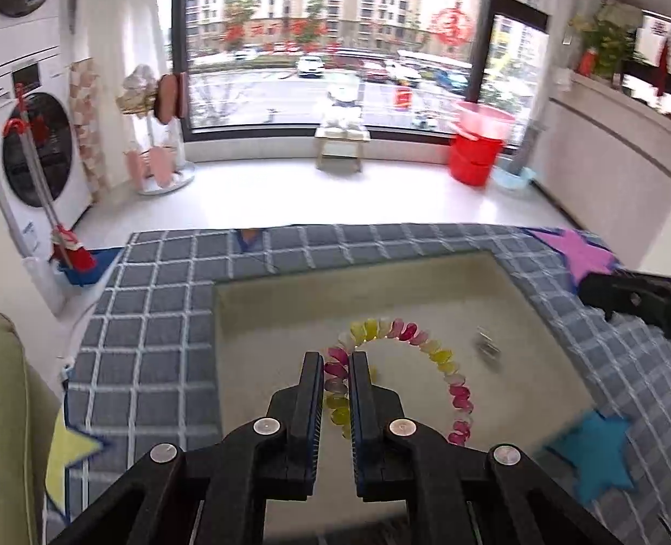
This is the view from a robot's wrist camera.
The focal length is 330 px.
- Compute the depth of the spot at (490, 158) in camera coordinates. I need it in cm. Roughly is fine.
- 171 cm.
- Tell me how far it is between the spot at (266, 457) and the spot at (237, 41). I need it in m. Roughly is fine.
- Approximately 1.98 m.
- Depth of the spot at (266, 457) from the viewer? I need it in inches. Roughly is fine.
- I'd estimate 3 in.
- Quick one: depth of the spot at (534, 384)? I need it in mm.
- I'd estimate 255 mm.
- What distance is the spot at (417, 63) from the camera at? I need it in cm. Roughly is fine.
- Close to 165 cm.
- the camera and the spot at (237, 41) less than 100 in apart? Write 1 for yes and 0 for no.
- 1
